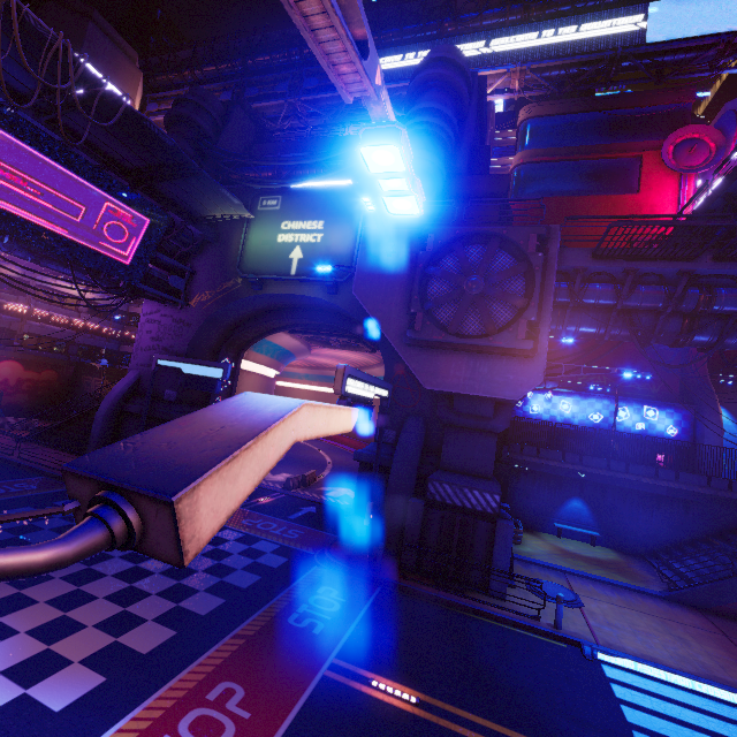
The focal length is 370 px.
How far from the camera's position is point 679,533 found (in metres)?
21.2

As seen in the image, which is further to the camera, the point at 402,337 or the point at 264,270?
the point at 264,270

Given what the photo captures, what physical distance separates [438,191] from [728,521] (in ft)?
79.0

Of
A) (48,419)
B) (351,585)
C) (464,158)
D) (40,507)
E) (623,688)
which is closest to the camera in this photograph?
(623,688)

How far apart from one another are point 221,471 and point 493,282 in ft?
41.7

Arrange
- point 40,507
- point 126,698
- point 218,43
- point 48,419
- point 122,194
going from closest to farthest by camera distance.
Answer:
point 126,698, point 40,507, point 122,194, point 48,419, point 218,43

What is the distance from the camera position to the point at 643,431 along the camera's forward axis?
27844 mm

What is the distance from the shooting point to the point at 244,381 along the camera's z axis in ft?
99.9

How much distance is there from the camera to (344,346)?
3216 cm

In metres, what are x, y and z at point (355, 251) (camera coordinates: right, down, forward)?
(-0.71, -6.30, 19.88)

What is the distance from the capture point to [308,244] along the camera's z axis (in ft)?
69.1

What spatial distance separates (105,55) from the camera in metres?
38.9

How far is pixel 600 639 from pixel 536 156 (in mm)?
37267

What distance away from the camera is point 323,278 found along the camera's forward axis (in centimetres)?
2025

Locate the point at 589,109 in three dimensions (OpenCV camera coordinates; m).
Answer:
(20.05, -23.50, 33.50)

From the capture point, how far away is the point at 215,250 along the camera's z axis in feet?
78.6

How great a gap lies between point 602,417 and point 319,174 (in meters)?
26.9

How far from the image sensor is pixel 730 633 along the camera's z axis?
13703mm

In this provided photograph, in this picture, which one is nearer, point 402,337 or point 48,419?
point 402,337

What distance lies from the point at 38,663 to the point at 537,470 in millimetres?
24137

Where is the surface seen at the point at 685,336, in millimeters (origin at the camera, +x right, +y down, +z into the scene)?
(11367, -1135, 13203)

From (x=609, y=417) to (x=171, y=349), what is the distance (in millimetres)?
32318

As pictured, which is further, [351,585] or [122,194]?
[122,194]
